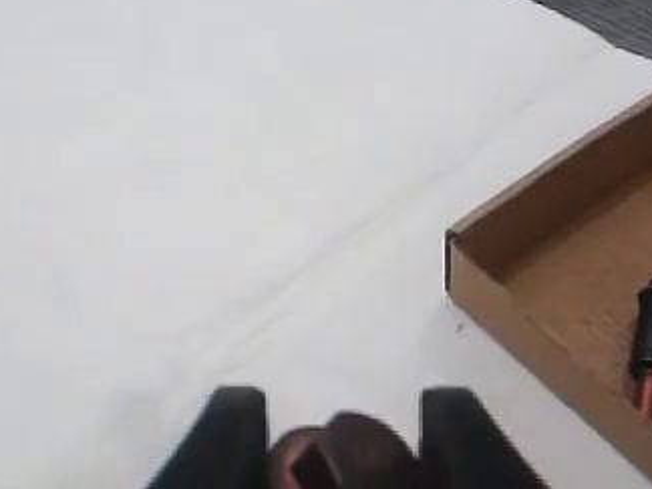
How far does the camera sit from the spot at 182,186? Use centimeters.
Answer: Around 47.3 cm.
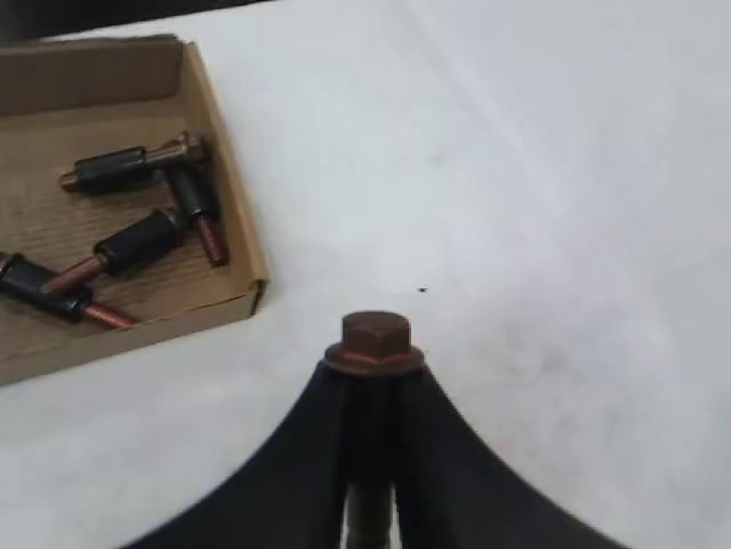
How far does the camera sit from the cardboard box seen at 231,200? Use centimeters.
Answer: Around 27.7 cm.
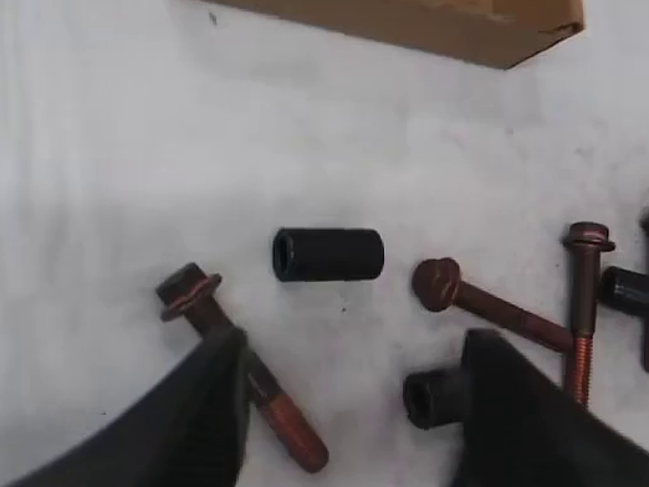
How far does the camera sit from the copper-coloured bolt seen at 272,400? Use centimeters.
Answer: Around 19.1 cm.
